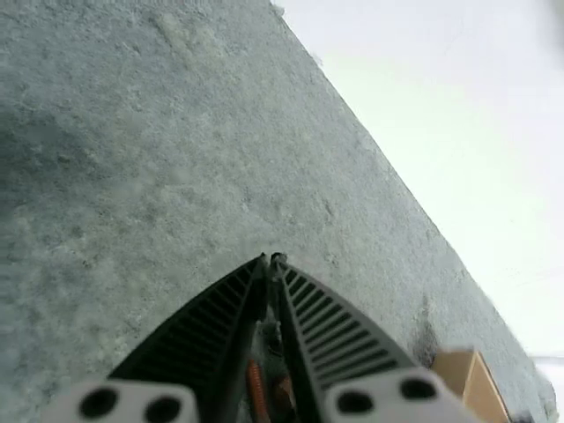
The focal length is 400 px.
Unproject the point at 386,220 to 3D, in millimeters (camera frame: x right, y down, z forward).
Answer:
(111, 10, 427)

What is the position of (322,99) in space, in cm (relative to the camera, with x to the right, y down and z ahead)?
(4.1, -11.7, 41.3)

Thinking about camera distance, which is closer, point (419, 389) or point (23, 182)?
point (419, 389)

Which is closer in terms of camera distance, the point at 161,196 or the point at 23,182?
the point at 23,182

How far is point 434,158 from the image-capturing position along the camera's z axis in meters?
0.471

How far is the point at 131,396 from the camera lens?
0.239 feet

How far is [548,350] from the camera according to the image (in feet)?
2.078

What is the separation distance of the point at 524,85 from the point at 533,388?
18.88 inches

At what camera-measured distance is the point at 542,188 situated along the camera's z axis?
1.510 ft

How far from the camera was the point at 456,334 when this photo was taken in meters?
0.462

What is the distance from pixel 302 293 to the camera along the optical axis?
0.375 ft

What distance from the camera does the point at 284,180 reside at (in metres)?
0.313

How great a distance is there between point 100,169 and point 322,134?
0.237 m

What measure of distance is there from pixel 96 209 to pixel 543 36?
407mm

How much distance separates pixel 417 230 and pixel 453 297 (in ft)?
0.322

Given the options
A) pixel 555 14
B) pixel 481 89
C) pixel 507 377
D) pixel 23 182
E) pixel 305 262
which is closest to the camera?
pixel 23 182

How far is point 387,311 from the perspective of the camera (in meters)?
0.360
